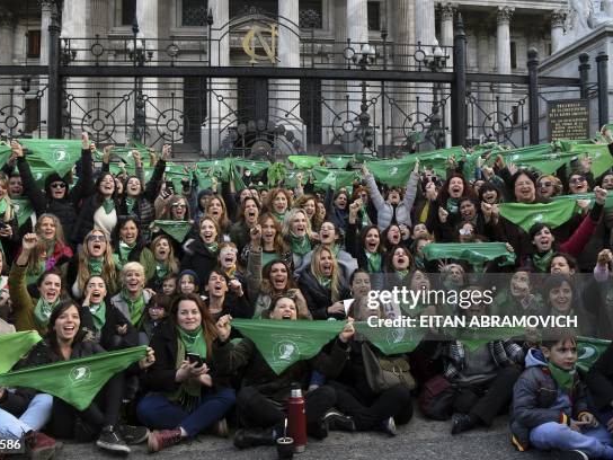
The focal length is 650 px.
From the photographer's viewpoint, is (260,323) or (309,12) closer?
(260,323)

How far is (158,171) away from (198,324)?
4532mm

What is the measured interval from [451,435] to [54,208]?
5.72 m

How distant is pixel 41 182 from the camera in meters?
9.31

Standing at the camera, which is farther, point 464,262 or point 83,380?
point 464,262

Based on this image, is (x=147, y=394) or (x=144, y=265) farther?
(x=144, y=265)

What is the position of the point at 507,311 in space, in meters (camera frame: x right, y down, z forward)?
(1.99, 0.81, 6.47)

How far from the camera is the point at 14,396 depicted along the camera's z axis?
551 centimetres

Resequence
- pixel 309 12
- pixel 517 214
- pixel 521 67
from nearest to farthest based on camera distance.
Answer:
pixel 517 214
pixel 309 12
pixel 521 67

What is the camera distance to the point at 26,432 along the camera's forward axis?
5192 mm

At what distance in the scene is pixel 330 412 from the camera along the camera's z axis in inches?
236

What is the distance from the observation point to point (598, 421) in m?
5.40

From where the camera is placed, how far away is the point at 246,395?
229 inches

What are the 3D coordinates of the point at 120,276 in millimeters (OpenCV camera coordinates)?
(-1987, 498, 6859)

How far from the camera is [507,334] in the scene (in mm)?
6418

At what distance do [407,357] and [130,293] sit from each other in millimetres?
2910

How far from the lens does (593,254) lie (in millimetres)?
7293

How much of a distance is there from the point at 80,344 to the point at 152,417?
0.93m

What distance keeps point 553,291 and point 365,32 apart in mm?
29669

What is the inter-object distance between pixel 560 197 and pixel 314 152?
12.3 m

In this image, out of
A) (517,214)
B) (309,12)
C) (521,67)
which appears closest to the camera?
(517,214)

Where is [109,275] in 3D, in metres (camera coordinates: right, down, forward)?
(-2.14, 0.50, 7.00)

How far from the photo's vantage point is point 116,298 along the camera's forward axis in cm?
672
